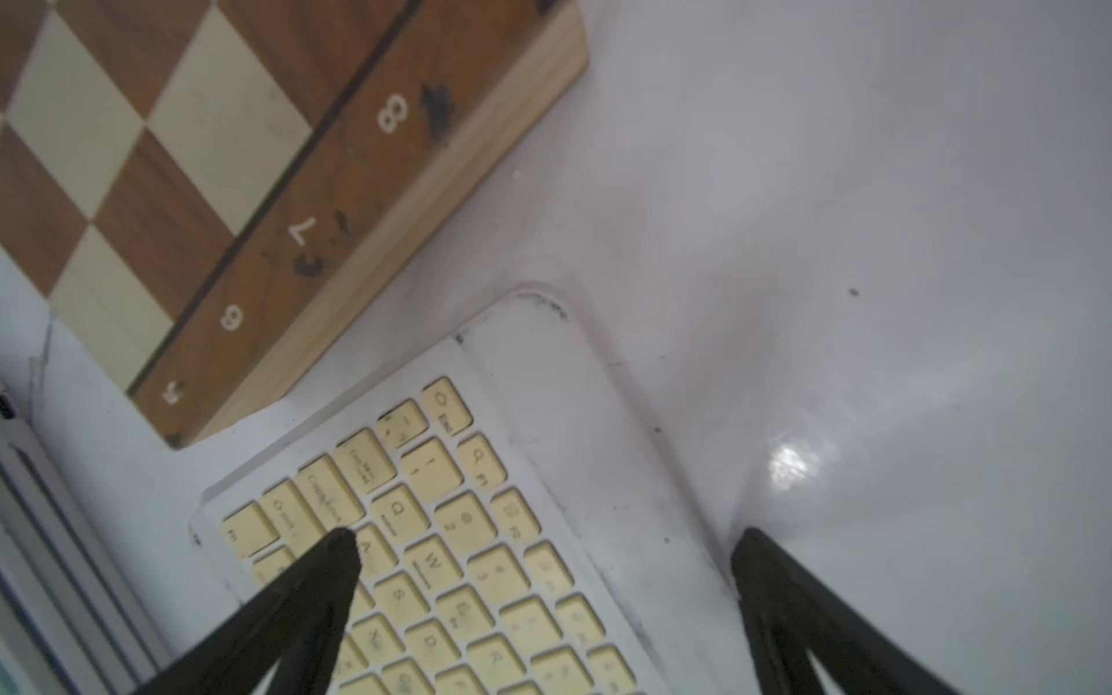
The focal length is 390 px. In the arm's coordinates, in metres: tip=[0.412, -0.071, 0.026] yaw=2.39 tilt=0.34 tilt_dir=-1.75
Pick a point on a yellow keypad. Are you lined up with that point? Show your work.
Yellow keypad: pixel (469, 541)
Spot straight below the gripper: (555, 519)
Offset right in the picture: about -0.026 m
Offset up in the picture: about -0.010 m
Picture right, in the arm's axes = (cos(yaw), sin(yaw)) = (cos(2.39), sin(2.39)) = (-0.731, 0.683)
Picture up, in the arm's axes = (-sin(yaw), cos(yaw)) = (-0.683, -0.731)
Move = offset right * picture right + offset up * picture up = -0.026 * (-0.731, 0.683) + (-0.010) * (-0.683, -0.731) = (0.026, -0.010) m
Goal = tip + move = (0.412, -0.071) + (0.026, -0.010) = (0.438, -0.081) m
Distance to move = sqrt(0.026^2 + (-0.010)^2) = 0.028 m
Lined up (within 0.02 m)? 0.028 >= 0.02, so no
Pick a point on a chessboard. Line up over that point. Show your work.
Chessboard: pixel (180, 180)
Spot straight below the gripper: (555, 519)
Offset right in the picture: about -0.070 m
Offset up in the picture: about 0.079 m
Picture right, in the arm's axes = (cos(yaw), sin(yaw)) = (cos(2.39), sin(2.39)) = (-0.731, 0.683)
Picture up, in the arm's axes = (-sin(yaw), cos(yaw)) = (-0.683, -0.731)
Move = offset right * picture right + offset up * picture up = -0.070 * (-0.731, 0.683) + 0.079 * (-0.683, -0.731) = (-0.003, -0.106) m
Goal = tip + move = (0.412, -0.071) + (-0.003, -0.106) = (0.409, -0.177) m
Distance to move = sqrt((-0.003)^2 + (-0.106)^2) = 0.106 m
Already lined up (within 0.02 m)? 0.106 >= 0.02, so no
